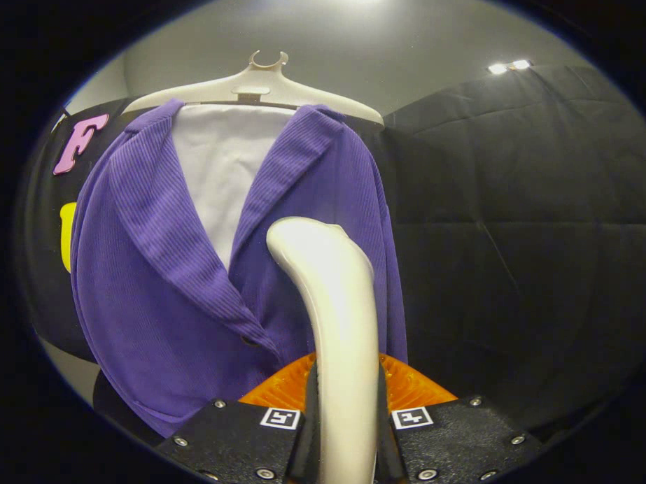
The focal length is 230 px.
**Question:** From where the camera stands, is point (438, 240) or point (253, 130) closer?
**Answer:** Point (253, 130).

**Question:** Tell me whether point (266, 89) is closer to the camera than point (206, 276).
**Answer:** Nope.

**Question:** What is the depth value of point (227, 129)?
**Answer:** Approx. 19 cm.

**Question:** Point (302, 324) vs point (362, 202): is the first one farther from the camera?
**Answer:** Nope.

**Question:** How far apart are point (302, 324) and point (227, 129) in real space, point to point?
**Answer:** Approx. 23 cm.

